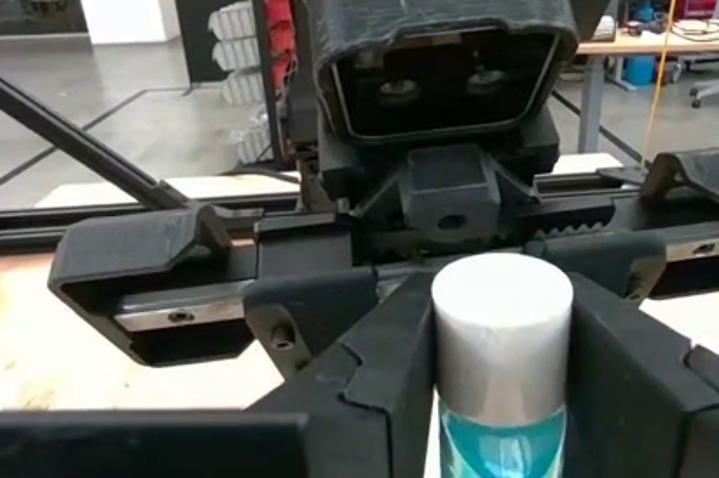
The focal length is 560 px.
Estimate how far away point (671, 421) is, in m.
0.061
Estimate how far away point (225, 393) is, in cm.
38.6
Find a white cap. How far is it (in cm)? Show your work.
Pixel: (499, 290)
Edges: (502, 253), (502, 426)
Span in the image = 426 - 253 = 173 px
True span ~ 2.8 cm
Depth = focal length * true span / span in the image = 560 * 2.8 / 173 = 9.1 cm
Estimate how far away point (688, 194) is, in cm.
14.7
